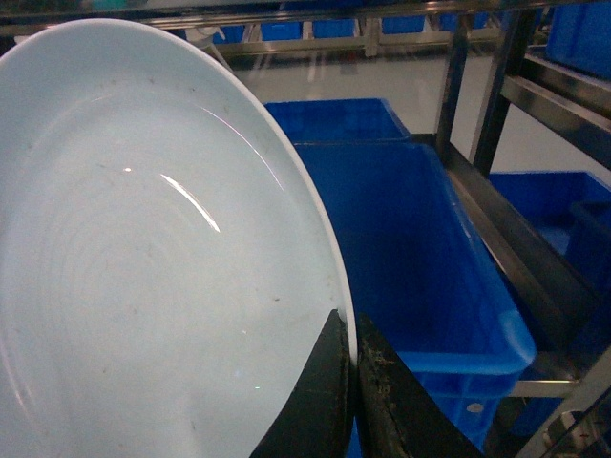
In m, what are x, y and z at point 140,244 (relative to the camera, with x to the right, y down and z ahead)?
(-0.057, 0.002, 0.126)

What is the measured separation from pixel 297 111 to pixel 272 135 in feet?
3.331

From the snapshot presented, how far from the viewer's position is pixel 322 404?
6.8 centimetres

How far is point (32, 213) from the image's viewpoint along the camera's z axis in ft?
0.452

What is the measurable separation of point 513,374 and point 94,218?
0.789 ft

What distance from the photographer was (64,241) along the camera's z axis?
13.7cm

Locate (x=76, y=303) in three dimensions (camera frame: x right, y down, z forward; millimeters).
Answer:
(-86, 24, 138)

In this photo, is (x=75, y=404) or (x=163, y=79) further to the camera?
(x=75, y=404)

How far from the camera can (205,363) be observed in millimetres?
121

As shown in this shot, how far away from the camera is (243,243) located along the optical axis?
11.2 cm

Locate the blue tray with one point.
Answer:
(391,258)

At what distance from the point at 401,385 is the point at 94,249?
0.114 m

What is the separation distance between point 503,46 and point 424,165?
0.532 metres

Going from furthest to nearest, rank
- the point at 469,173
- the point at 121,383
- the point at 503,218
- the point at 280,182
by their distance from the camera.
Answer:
the point at 469,173 → the point at 503,218 → the point at 121,383 → the point at 280,182

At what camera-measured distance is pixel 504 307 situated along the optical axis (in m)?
0.263

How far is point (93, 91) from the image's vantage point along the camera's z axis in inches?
4.78

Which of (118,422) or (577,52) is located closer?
(118,422)

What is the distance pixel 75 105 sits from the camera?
0.126 meters
